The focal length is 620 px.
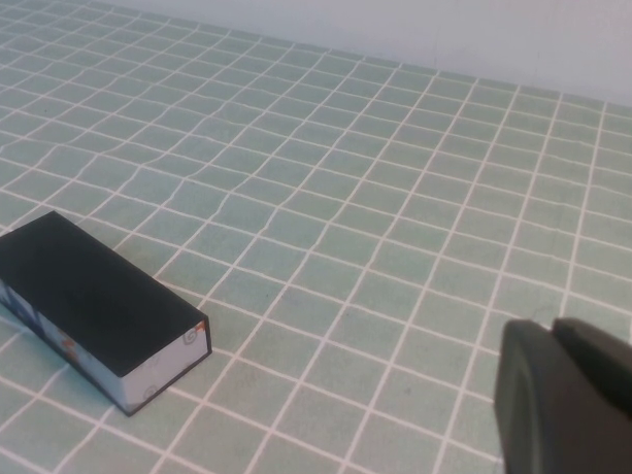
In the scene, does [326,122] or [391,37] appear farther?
[391,37]

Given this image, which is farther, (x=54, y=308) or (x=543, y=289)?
(x=543, y=289)

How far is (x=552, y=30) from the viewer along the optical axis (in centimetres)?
72.6

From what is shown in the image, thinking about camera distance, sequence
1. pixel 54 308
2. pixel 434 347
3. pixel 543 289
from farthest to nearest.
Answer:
pixel 543 289, pixel 434 347, pixel 54 308

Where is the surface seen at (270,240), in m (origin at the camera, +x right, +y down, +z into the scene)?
(-0.039, 0.003, 0.537)

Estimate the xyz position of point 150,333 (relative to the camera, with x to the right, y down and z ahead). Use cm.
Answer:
(-10.5, 6.1, 39.7)

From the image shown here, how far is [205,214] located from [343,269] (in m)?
0.139

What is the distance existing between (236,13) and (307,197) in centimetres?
38.5

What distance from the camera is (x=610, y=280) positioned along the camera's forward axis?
512mm

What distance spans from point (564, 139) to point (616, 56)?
12.8cm

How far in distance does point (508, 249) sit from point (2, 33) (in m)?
0.722

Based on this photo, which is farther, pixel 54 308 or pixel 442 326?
pixel 442 326

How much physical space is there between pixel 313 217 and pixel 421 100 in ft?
0.849

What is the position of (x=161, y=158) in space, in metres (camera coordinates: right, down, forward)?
(-0.155, -0.079, 0.631)

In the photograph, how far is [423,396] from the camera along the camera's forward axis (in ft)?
1.374

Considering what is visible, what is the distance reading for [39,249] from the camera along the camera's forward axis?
45.2 centimetres

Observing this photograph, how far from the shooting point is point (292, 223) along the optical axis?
557 mm

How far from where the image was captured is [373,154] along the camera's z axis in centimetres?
64.8

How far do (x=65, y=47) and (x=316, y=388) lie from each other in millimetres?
619

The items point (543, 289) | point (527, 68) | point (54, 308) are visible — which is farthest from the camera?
point (527, 68)

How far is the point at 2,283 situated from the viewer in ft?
1.407

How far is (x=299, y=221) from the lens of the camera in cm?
55.9

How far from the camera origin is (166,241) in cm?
53.3
